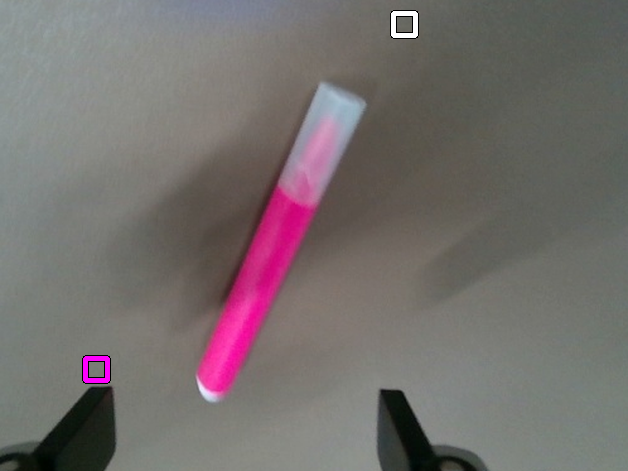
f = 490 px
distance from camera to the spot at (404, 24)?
0.146 meters
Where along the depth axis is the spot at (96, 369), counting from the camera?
0.199 meters
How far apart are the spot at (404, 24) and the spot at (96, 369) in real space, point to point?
0.175 meters
